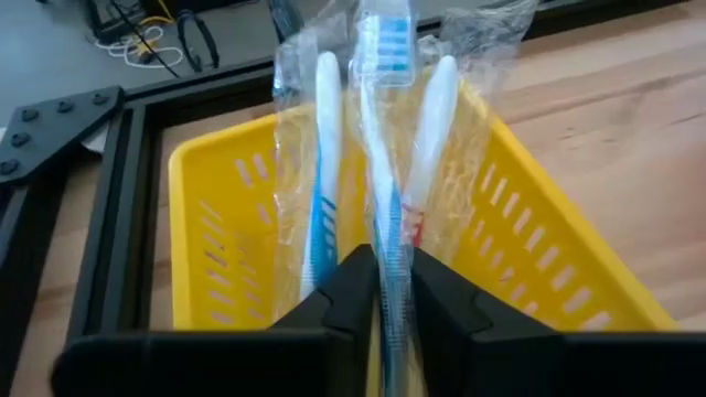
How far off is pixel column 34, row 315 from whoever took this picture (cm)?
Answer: 15.9 centimeters.
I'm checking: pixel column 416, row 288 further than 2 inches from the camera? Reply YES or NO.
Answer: YES.
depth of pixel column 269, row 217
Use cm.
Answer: 15.6 centimeters.
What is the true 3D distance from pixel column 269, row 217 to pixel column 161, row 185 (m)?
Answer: 0.080 meters.
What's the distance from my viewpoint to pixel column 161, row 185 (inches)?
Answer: 7.7 inches.
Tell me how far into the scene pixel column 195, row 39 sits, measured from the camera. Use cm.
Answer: 158.7 centimeters.
